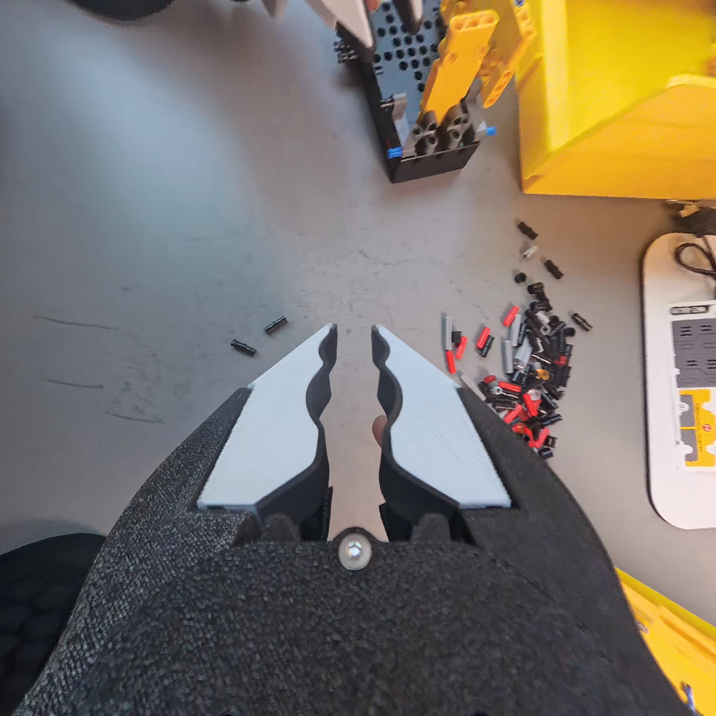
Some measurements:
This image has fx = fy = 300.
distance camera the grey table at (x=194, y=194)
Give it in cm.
20 cm.
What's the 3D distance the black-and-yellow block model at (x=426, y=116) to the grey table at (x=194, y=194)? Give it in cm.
Around 16 cm.
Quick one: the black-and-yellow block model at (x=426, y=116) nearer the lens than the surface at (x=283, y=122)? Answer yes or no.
Yes
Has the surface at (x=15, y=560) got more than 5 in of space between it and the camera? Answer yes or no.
Yes
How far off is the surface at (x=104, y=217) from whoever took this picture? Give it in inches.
Depth: 8 in.
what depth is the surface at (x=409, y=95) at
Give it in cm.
Approximately 19 cm.
